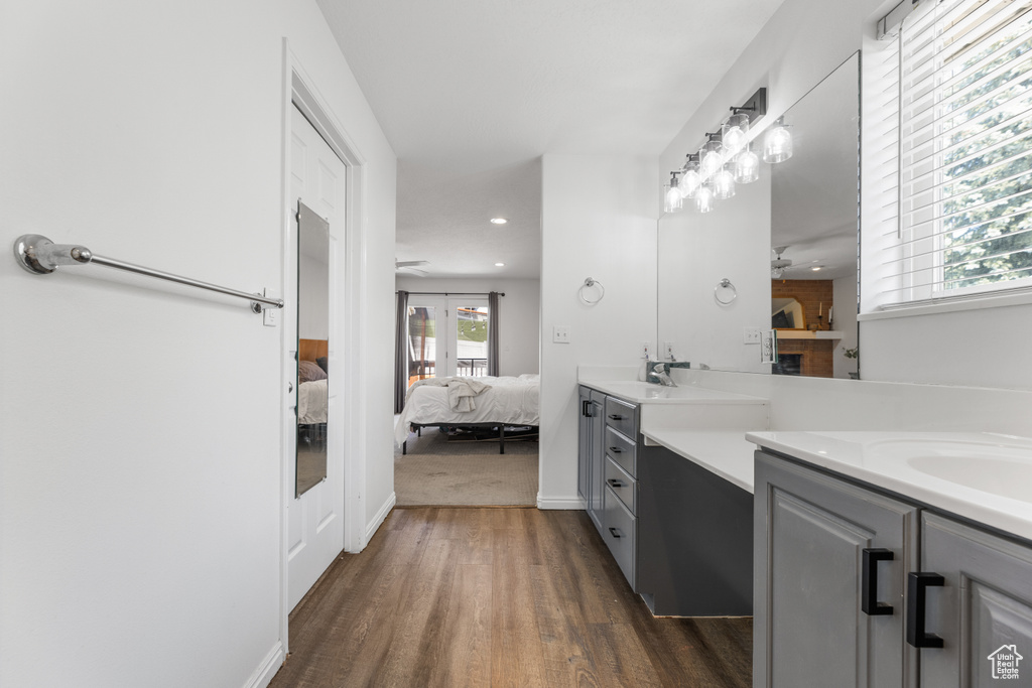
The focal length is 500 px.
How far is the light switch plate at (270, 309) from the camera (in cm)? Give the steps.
Edges: (271, 290), (265, 326)
Actual size: about 11.5 cm
Size in the image = sqrt((271 - 265)^2 + (326 - 290)^2) = 36 px
Distance = focal length * actual size / size in the image = 500 * 11.5 / 36 = 159.7 cm
